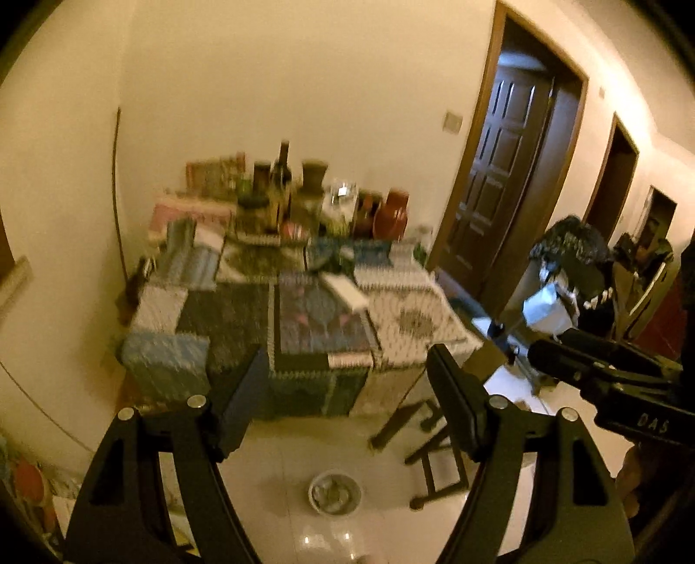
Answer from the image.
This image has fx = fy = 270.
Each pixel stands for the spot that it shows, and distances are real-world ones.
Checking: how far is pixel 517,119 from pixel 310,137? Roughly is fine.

1.60 m.

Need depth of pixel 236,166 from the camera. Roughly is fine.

0.90 m.

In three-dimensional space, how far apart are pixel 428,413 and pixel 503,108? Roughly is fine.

2.17 m.

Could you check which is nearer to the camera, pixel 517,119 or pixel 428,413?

Pixel 428,413.

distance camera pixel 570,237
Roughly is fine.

1.33 m.

